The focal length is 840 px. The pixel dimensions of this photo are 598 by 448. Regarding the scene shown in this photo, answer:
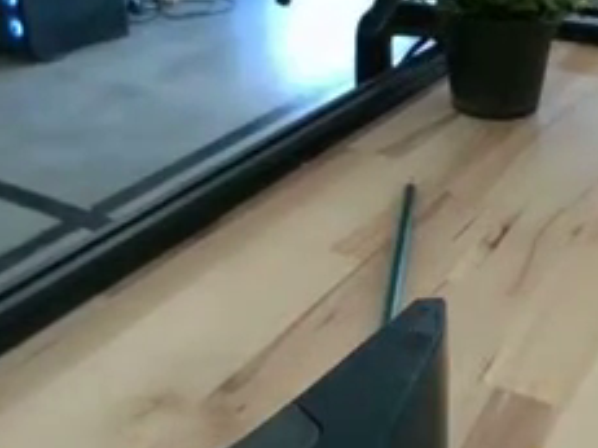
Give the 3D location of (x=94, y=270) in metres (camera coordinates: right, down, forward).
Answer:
(-0.095, 0.022, 0.428)

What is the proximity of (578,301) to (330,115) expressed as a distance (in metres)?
0.245

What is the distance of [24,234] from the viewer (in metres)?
2.485

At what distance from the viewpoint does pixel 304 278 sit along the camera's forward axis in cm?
42.7

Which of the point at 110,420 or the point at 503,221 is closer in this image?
the point at 110,420

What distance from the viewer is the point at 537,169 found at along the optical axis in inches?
20.39

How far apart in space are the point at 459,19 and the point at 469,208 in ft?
0.485

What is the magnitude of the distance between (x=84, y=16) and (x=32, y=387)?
374.3 cm

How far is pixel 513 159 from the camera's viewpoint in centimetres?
53.2

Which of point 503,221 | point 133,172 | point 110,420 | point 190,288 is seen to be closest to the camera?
point 110,420

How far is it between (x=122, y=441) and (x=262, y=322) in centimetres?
8.5

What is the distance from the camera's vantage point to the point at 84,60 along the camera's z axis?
3813 mm

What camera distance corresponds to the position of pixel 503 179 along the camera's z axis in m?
0.506

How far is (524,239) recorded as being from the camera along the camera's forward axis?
1.450 ft

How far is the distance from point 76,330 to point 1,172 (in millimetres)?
2607

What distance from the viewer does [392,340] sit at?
9.1cm

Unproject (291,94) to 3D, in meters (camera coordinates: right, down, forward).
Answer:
(-0.019, -0.505, 3.318)

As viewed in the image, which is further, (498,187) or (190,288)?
(498,187)

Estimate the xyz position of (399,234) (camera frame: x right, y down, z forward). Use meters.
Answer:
(0.056, 0.006, 0.455)

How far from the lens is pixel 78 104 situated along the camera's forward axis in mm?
3360

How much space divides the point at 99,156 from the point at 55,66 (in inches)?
39.38

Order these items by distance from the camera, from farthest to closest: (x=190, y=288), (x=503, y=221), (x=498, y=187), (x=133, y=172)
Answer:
(x=133, y=172)
(x=498, y=187)
(x=503, y=221)
(x=190, y=288)

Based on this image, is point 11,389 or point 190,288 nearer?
point 11,389
